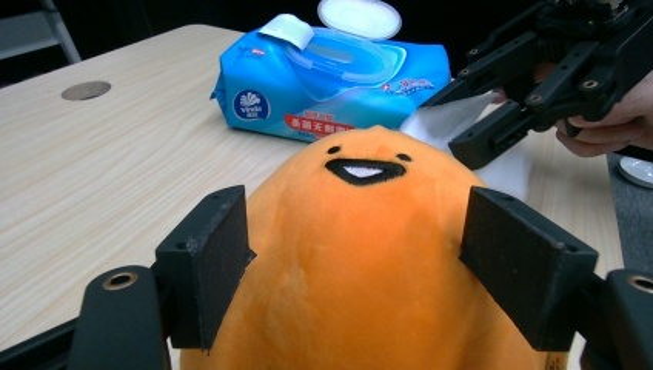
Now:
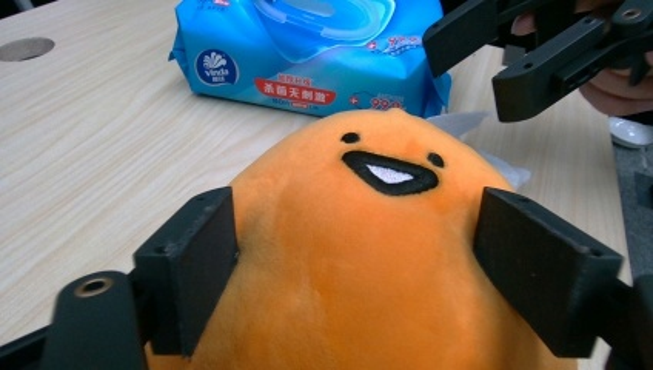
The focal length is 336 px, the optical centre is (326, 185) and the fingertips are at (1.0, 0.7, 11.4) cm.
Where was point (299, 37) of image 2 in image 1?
[323, 80]
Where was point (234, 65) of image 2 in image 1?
[267, 103]
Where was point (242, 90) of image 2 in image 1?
[272, 124]
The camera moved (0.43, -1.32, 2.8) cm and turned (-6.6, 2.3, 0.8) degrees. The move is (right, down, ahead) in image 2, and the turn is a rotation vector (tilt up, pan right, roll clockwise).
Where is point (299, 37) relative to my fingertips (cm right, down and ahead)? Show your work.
Match in image 1: (323, 80)
Lens distortion: small
Corrected for the turn = (323, 80) rotated by (6.6, -2.3, -0.8) degrees = (307, 36)
Disparity in x = 307 - 299 = 8 px, too small to triangulate
Depth ≈ 23.0 cm
Right of the camera = (x - centre x) · depth / focal length = (299 - 326) · 23.0 / 336 = -1.8 cm
Down from the camera = (y - centre y) · depth / focal length = (37 - 185) · 23.0 / 336 = -10.1 cm
From the fingertips = (right, down, depth) - fingertips = (-1.8, -10.1, 23.0) - (1.0, 0.7, 11.4) = (-2.8, -10.8, 11.6) cm
Between the fingers? no
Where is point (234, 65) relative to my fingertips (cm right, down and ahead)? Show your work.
Match in image 1: (267, 103)
Lens distortion: small
Corrected for the turn = (267, 103) rotated by (6.6, -2.3, -0.8) degrees = (249, 61)
Disparity in x = 249 - 234 = 15 px
Pixels from centre = 249 - 326 = -77 px
Depth = (focal length · move right - pixels from centre · move ahead) / disparity = (336 · 0.43 - (-77) · 2.8) / 15 = (144.48 - (-215.6)) / 15 = 360.08 / 15 = 24.0 cm
Right of the camera = (x - centre x) · depth / focal length = (234 - 326) · 24.0 / 336 = -6.6 cm
Down from the camera = (y - centre y) · depth / focal length = (65 - 185) · 24.0 / 336 = -8.6 cm
From the fingertips = (right, down, depth) - fingertips = (-6.6, -8.6, 24.0) - (1.0, 0.7, 11.4) = (-7.6, -9.3, 12.6) cm
Between the fingers? no
